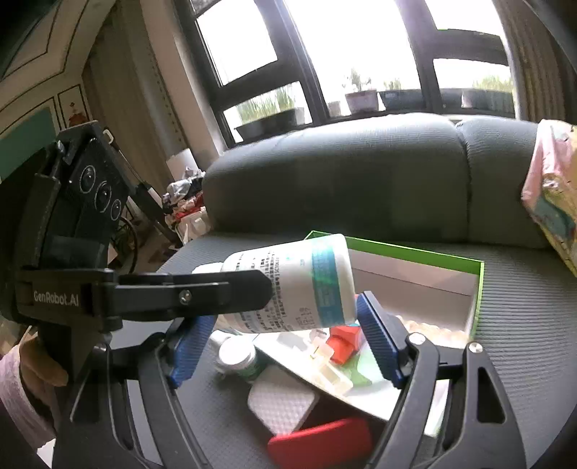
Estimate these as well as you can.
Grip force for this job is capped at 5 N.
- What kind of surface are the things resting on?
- They are resting on a grey padded seat, like a sofa.
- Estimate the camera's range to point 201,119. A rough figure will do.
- 1222mm
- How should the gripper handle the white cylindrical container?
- Hold it gently around its curved sides and keep it steady so it doesn't slip or get crushed.
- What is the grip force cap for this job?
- 5 N
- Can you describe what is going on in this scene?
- A black robotic gripper with blue pads reaches toward a white cylindrical container with a blue band. Behind it is an open bin with a green rim holding small items, with a few more objects lying around it. Large bright windows with potted plants are in the background.
